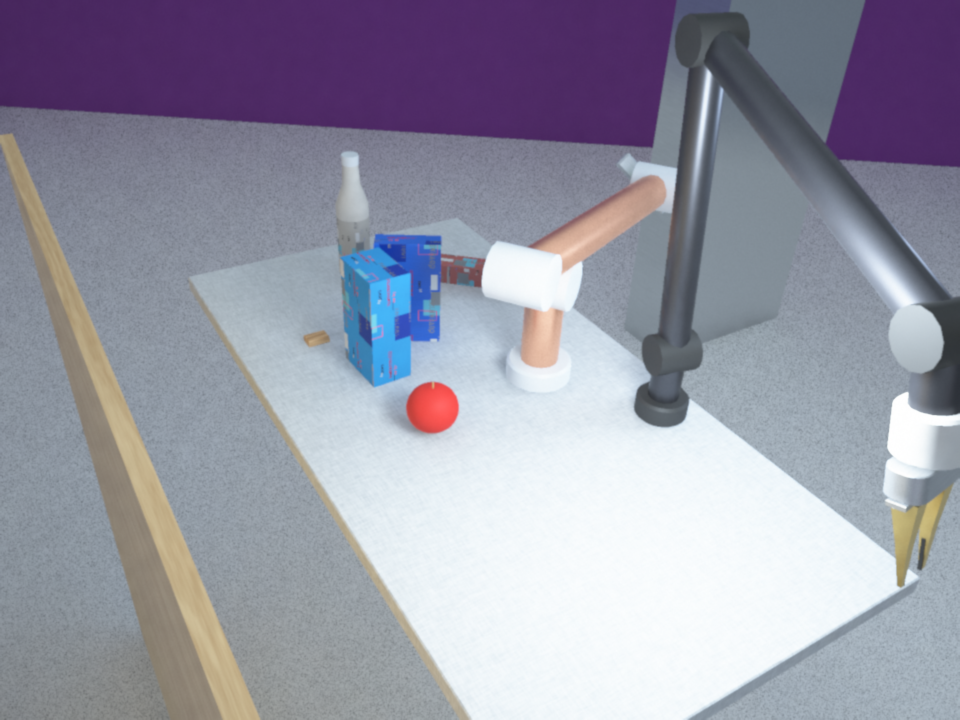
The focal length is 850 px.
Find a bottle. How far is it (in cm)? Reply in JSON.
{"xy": [351, 210], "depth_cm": 152.9}
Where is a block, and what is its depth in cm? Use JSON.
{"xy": [316, 338], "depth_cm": 140.9}
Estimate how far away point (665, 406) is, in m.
1.256
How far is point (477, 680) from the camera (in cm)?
90.4
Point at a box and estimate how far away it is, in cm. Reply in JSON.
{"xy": [376, 316], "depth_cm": 125.4}
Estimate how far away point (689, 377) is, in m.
2.944
